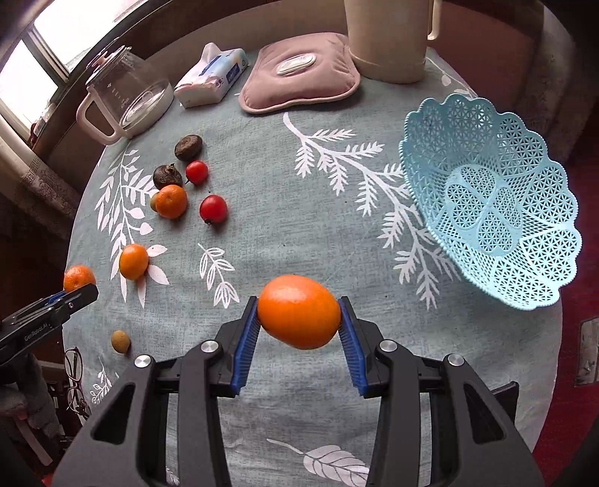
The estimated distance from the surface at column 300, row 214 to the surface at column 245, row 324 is 13.9 centimeters.
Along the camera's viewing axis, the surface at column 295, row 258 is 20.2 centimeters out.
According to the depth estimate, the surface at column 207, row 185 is 25.6 centimeters from the camera.
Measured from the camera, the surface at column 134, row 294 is 23.3 centimeters away.
